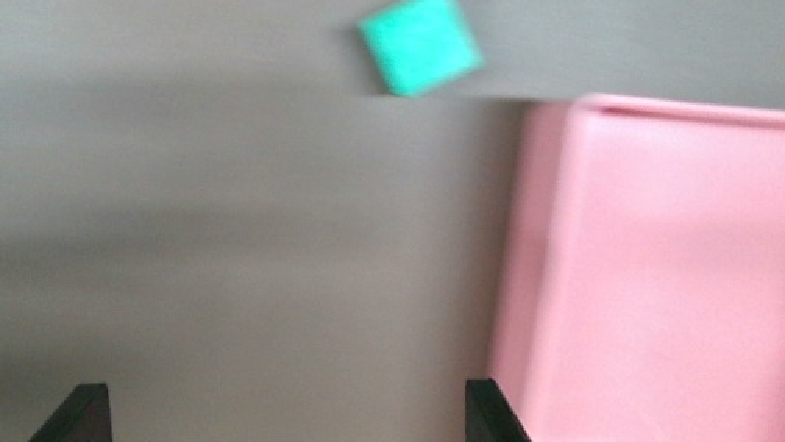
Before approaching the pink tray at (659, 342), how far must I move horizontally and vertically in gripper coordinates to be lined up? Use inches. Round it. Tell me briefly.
You'd move 10 inches to the right and 4 inches down.
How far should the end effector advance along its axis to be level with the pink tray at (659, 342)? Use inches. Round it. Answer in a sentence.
The axial distance from the jaws to the pink tray at (659, 342) is 10 inches.
